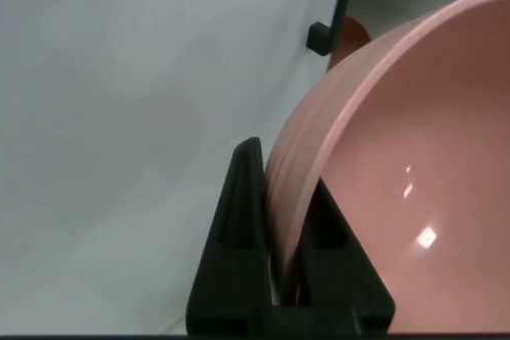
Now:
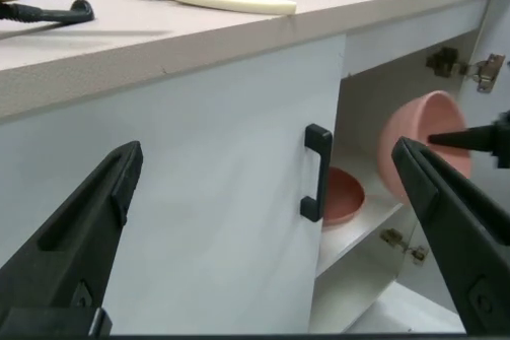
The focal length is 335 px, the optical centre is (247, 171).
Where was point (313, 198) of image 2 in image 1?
[327, 25]
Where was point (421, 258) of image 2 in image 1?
hidden
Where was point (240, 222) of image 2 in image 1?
[231, 45]
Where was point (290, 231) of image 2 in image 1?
[290, 70]
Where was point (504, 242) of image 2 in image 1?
on the gripper
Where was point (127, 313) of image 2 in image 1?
[85, 151]
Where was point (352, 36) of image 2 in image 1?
out of view
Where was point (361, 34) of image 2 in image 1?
out of view
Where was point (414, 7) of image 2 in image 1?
out of view
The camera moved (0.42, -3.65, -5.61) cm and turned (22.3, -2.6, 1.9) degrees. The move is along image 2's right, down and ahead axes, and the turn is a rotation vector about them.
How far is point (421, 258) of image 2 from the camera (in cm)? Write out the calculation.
Same point in image 1: hidden, so can't triangulate
Depth ≈ 75.1 cm
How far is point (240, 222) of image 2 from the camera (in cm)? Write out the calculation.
Same point in image 1: (231, 45)
Lens distortion: small
With the camera's turn undone = (231, 45) rotated by (-22.3, 2.6, -1.9) degrees = (245, 181)
Parallax in y = 181 − 222 = -41 px
Pixels from centre = 181 − 171 = 10 px
Depth = (focal length × move down − pixels from centre × move ahead) / parallax = (335 × (-3.65) − 10 × (-5.61)) / (-41) = (-1222.75 − (-56.1)) / (-41) = -1166.65 / (-41) = 28.5 cm
